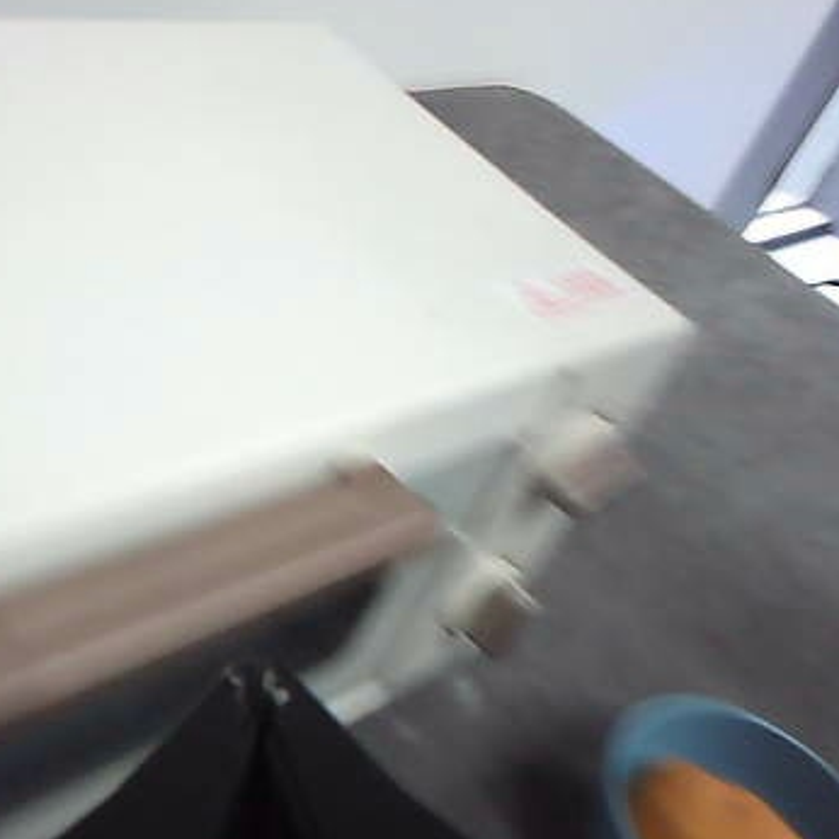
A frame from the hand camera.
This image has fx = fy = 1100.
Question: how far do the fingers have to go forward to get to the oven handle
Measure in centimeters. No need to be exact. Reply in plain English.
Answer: 11 cm forward.

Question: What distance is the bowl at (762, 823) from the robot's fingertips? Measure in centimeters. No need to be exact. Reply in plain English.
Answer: My estimate: 36 cm.

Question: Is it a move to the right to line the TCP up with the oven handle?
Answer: no

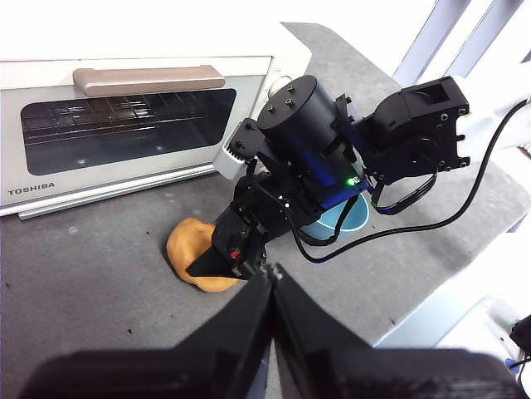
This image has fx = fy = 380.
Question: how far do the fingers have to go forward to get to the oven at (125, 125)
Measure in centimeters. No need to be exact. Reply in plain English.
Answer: 29 cm forward.

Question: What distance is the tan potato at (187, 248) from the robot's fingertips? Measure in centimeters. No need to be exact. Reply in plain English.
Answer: My estimate: 29 cm.

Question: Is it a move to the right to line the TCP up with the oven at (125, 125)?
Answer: no

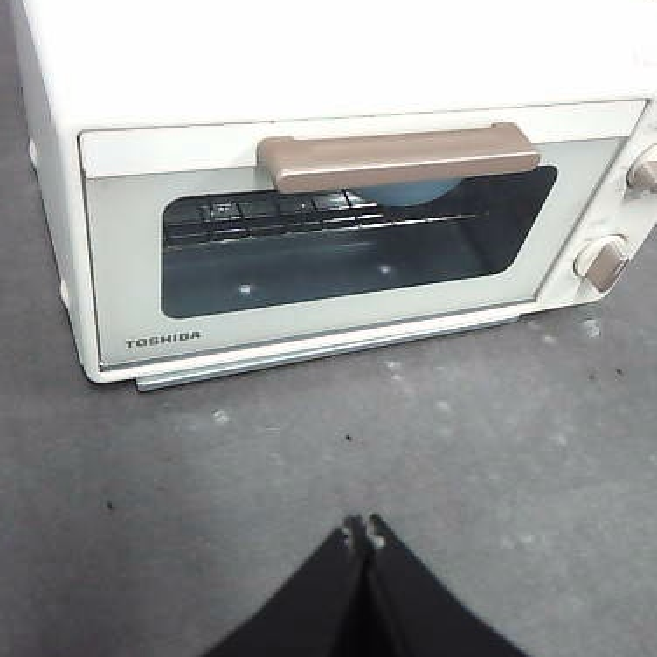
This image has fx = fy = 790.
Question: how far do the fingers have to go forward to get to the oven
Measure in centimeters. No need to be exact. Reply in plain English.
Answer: 25 cm forward.

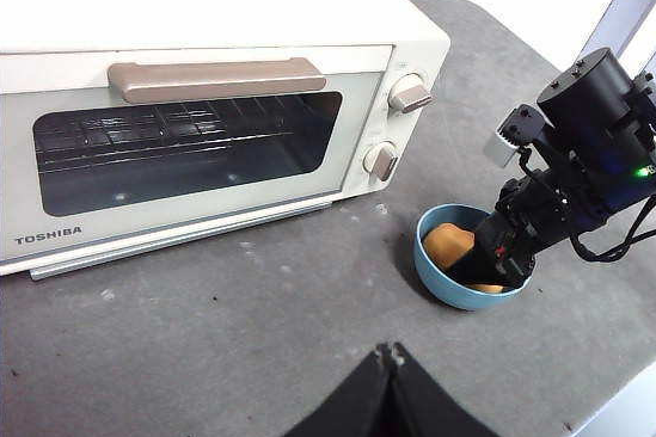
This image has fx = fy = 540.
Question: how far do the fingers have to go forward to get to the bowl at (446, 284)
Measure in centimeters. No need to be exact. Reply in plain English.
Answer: 35 cm forward.

